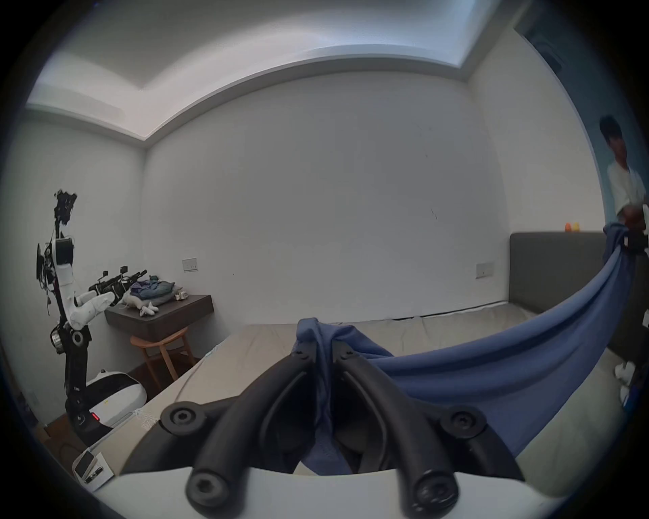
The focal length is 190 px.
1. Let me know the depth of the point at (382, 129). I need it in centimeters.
Approx. 100.4 centimeters.
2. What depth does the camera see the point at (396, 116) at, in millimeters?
Approx. 979 millimeters.
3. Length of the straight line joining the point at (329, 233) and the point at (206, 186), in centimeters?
Approx. 99.4 centimeters.
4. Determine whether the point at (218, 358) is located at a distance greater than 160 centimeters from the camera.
No.
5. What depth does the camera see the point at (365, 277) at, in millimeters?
Approx. 1111 millimeters.
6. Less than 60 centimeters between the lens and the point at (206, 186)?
No.
